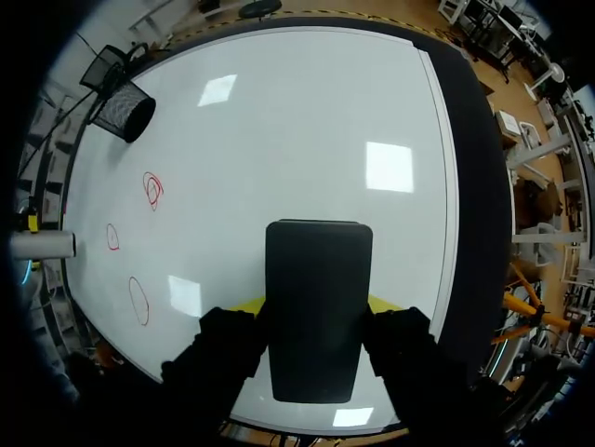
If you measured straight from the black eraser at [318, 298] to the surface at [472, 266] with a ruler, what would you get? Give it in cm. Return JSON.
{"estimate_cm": 18.9}
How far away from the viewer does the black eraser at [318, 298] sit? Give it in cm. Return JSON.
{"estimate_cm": 8.6}
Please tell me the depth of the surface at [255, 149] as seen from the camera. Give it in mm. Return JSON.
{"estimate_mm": 174}
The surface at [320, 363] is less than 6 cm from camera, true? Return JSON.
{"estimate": false}
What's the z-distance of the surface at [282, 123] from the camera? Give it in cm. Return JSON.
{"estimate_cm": 17.4}
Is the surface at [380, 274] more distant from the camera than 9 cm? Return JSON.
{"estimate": true}
